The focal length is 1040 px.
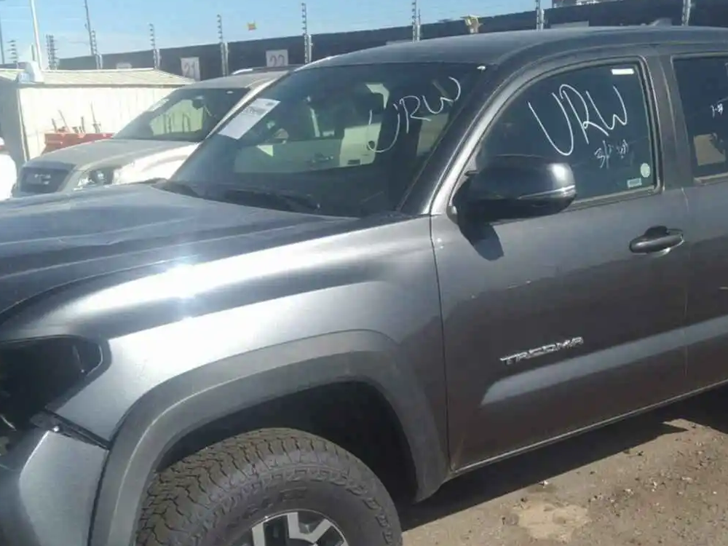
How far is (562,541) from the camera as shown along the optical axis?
13.1 ft

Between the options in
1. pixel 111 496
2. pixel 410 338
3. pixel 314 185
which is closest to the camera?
pixel 111 496

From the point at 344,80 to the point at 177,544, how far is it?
2.12 meters

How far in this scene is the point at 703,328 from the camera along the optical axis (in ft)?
13.0

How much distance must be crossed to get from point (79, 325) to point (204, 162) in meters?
1.82

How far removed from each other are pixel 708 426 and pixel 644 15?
10.5 meters

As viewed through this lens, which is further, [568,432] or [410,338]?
[568,432]

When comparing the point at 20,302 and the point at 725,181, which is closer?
the point at 20,302

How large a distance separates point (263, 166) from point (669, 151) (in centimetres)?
153

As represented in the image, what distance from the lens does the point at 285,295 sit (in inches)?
113

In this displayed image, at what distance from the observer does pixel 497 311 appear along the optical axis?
331 cm

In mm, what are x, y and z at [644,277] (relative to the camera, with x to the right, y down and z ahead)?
(1009, 16, 3697)

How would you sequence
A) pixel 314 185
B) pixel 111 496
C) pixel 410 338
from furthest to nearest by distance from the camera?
1. pixel 314 185
2. pixel 410 338
3. pixel 111 496

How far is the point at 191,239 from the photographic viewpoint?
3069 mm

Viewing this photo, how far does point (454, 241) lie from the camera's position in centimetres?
324

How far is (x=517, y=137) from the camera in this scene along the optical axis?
11.6ft

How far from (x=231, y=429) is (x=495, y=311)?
919 millimetres

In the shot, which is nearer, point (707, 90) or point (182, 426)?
point (182, 426)

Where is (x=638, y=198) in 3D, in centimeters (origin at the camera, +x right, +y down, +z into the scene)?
(99, -27, 374)

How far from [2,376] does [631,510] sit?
8.79 feet

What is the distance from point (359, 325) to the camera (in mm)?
2991

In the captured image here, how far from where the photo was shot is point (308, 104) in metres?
4.18

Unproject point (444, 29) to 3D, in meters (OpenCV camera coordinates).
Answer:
(1.38, -4.13, 18.07)
